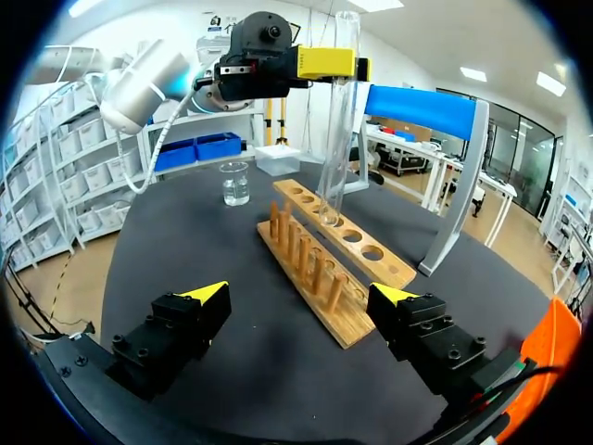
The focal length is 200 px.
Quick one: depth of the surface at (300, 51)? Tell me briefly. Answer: It's 10.2 cm away.
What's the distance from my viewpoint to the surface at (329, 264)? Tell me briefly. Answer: It's 25.9 cm away.
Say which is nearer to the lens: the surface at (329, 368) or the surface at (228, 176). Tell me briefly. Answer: The surface at (329, 368) is the nearer one.
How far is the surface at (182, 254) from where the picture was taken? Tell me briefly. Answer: Close to 27.6 cm.
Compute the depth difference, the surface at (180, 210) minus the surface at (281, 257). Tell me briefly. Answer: The surface at (180, 210) is farther by 12.5 cm.
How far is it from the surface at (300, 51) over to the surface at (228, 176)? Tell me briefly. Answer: ~31.6 cm
